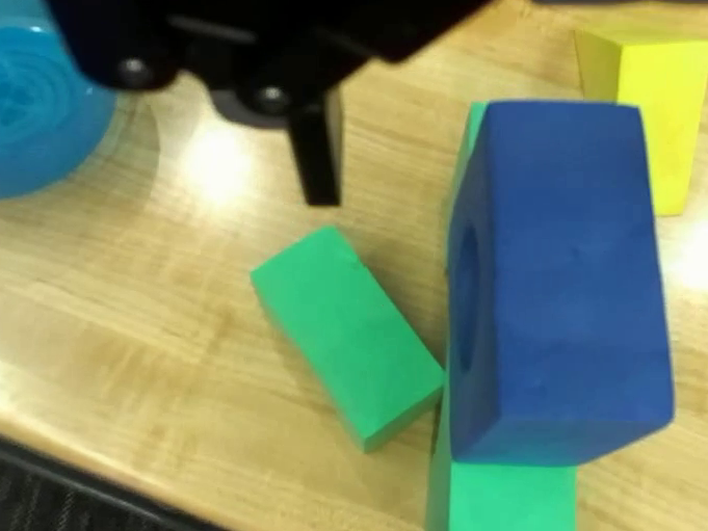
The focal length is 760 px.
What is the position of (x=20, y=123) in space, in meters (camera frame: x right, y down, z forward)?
(-0.145, -0.062, 0.339)

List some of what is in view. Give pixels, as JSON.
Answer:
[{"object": "tabletop", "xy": [113, 304]}]

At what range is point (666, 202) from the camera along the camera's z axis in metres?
0.34

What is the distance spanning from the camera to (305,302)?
0.29 meters

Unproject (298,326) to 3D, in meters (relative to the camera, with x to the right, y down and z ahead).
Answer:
(-0.020, 0.023, 0.282)

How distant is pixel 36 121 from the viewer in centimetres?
34.0

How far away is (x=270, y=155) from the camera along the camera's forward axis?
1.129ft

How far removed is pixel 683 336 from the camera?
1.054ft

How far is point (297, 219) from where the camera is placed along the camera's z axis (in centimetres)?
33.3

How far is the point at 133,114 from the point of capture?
0.35 meters

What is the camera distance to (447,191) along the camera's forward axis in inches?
13.35
